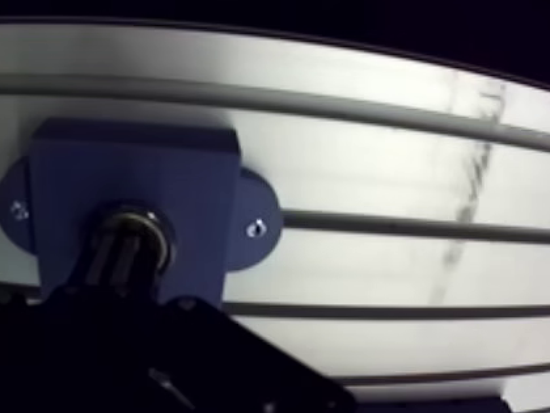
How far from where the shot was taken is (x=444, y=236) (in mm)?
231

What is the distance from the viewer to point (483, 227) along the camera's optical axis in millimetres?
235

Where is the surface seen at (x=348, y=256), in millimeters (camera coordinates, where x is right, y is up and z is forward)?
(34, -22, 227)

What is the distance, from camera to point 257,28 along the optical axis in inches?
7.09

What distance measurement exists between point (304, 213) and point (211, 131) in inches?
2.31

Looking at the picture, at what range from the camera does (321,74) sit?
0.610 ft

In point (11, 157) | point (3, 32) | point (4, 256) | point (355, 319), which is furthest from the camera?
point (355, 319)

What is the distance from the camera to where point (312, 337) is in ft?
0.814

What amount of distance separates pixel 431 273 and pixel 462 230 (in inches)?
1.03

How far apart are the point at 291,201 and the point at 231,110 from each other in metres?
0.046

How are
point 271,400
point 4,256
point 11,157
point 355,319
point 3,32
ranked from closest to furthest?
point 271,400 < point 3,32 < point 11,157 < point 4,256 < point 355,319

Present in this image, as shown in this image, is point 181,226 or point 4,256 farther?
point 4,256

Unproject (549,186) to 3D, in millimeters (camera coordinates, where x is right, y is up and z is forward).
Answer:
(139, 10, 226)

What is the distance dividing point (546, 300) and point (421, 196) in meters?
0.123

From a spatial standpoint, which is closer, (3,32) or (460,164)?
(3,32)

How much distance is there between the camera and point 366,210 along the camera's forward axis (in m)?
0.216

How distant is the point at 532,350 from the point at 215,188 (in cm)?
23.9

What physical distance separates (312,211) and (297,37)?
0.250 ft

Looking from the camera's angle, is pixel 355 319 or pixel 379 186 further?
pixel 355 319

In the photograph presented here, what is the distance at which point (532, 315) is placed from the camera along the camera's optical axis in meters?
0.271

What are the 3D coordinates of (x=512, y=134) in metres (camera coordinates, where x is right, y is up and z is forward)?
(0.112, 0.033, 0.214)

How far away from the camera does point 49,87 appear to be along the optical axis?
0.578 feet

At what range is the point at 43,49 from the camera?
0.166m
